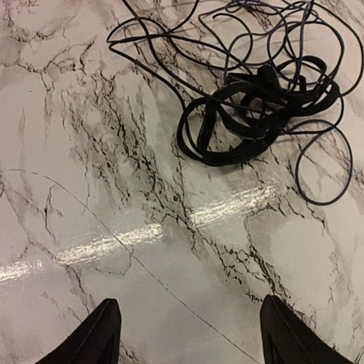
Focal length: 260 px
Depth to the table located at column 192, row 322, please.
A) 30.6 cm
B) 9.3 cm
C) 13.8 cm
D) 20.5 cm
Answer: C
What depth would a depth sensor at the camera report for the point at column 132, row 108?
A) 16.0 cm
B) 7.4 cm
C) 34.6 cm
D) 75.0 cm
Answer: A
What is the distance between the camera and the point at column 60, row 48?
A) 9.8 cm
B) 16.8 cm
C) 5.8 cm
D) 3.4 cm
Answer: B
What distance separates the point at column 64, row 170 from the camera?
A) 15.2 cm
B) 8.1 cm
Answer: A
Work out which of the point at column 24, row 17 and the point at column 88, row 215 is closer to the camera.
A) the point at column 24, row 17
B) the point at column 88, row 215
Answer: B
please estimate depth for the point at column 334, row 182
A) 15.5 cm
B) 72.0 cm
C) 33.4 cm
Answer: A
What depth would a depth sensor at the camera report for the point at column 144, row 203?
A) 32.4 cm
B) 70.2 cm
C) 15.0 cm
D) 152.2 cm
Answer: C
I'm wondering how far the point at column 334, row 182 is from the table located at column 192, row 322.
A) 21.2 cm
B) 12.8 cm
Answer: B
